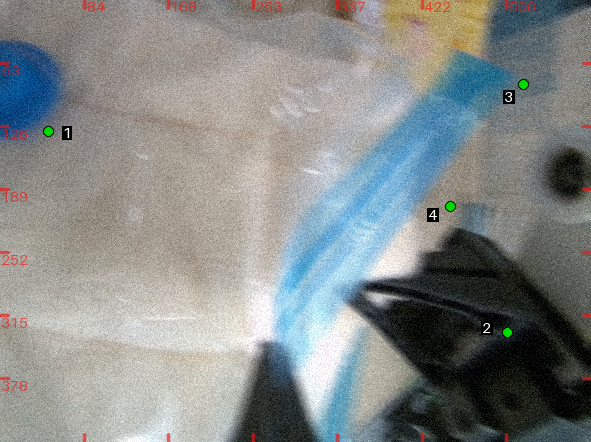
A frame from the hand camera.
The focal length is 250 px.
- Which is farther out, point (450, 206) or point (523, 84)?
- point (523, 84)
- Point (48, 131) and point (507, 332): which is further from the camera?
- point (48, 131)
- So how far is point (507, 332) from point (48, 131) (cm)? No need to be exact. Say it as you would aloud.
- twenty-eight centimetres
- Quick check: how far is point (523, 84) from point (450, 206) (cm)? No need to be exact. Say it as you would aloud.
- thirty-five centimetres
